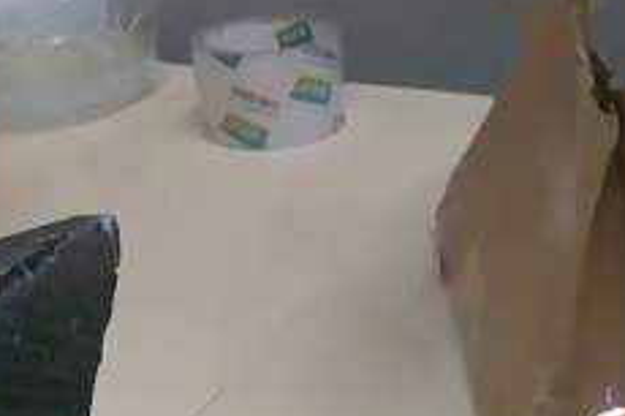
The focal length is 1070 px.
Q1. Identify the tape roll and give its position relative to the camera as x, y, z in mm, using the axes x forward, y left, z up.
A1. (609, 77, 47)

